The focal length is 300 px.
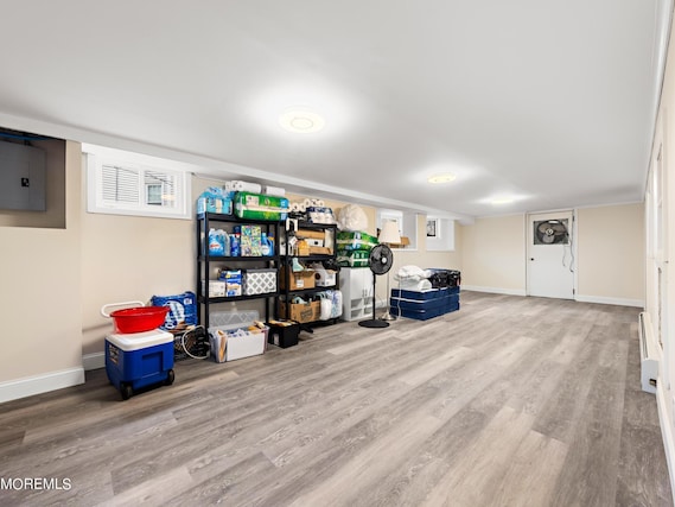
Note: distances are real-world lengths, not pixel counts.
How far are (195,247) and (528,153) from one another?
3.96 meters

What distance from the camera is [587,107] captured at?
226 centimetres

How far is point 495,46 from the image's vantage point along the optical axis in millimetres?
1584

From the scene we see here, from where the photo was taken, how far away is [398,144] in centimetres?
296

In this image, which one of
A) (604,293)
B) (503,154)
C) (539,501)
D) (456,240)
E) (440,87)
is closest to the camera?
(539,501)

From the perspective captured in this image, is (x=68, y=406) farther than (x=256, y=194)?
No

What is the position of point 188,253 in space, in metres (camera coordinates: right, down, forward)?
(-1.80, 0.00, 3.52)

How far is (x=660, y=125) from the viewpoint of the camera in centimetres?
218

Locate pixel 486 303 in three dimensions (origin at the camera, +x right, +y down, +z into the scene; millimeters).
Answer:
(3207, 1074, 6464)

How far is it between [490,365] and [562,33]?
2.64m

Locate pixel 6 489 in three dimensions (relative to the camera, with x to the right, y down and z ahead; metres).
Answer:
(-1.57, 1.12, 1.37)

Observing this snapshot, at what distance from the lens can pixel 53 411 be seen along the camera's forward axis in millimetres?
2048

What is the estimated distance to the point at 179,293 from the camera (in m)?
3.43

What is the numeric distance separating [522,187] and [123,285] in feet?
18.5

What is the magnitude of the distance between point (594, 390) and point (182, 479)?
3011mm

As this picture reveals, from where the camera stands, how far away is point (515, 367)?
288 centimetres

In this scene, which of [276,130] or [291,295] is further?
[291,295]

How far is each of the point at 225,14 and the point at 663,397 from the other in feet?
11.1

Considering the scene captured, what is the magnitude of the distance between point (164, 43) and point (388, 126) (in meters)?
1.68

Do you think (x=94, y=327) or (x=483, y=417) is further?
(x=94, y=327)

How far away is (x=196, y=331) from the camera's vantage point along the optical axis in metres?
3.20

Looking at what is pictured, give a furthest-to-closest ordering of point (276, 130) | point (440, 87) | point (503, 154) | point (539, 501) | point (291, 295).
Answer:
point (291, 295), point (503, 154), point (276, 130), point (440, 87), point (539, 501)

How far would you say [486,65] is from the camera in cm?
174
